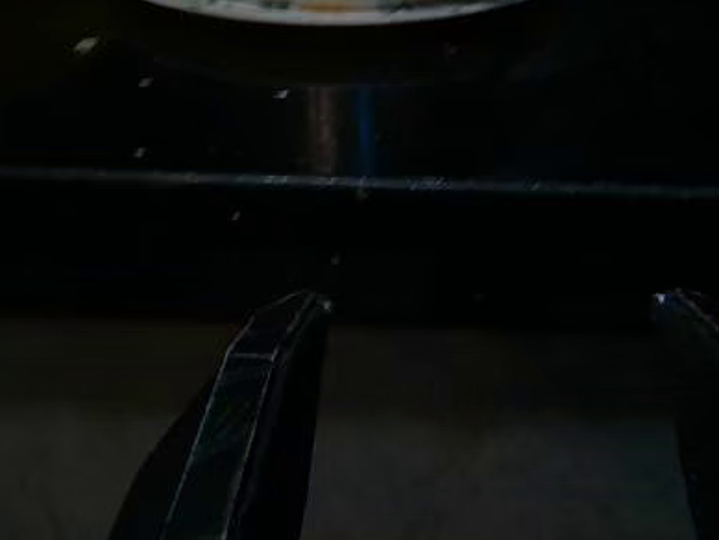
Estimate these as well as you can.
What's the distance from my viewpoint to point column 597, row 54?
Answer:
24.8 centimeters
how far between point column 575, row 392 and point column 686, row 346
Answer:
16.4 centimeters
Depth reading at point column 440, row 476?
Answer:
28.4 centimeters
distance point column 440, row 476 and point column 207, row 45
Answer:
17.5 centimeters
